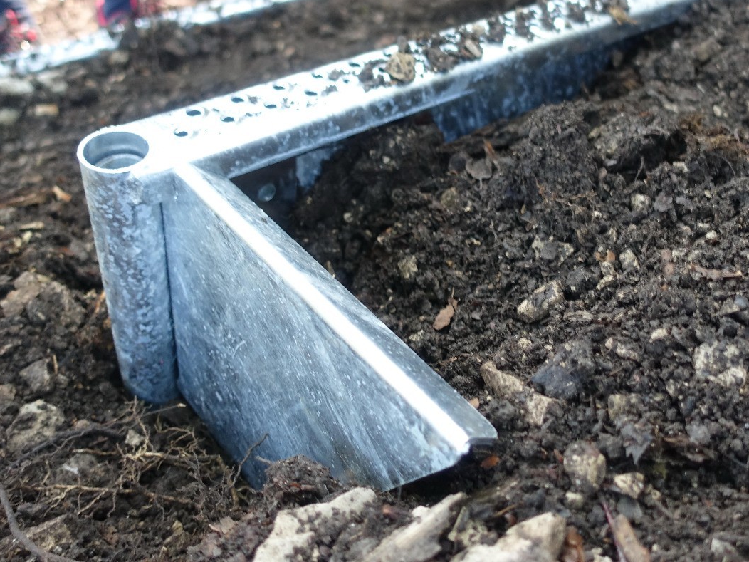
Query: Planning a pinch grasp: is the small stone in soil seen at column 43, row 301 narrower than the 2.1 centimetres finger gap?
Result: No.
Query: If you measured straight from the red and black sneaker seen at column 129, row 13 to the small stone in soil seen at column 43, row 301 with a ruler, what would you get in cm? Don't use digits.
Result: Sixty-eight centimetres.
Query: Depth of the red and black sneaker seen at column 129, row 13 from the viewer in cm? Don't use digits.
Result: One hundred sixty-four centimetres.
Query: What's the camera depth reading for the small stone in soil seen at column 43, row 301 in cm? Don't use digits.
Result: One hundred six centimetres.
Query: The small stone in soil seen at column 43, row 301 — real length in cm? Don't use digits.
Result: Seven centimetres.
